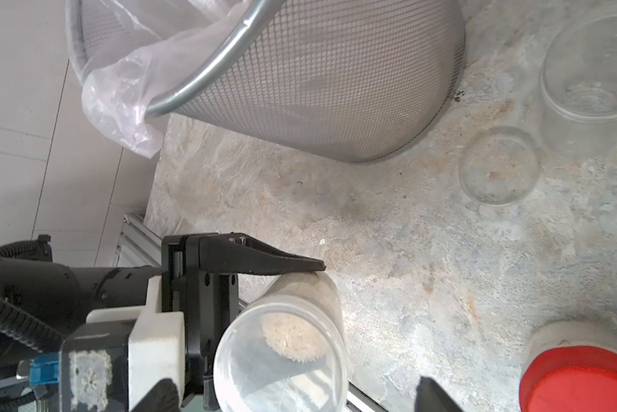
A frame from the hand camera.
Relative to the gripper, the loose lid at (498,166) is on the right.
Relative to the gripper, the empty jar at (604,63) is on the right.
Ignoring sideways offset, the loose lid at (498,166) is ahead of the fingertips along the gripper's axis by 249 millimetres.
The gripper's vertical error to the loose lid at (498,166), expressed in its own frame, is 31 millimetres down.
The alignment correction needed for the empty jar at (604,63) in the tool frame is 190 millimetres right and 66 millimetres up.
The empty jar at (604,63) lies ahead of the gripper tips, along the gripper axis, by 157 millimetres.
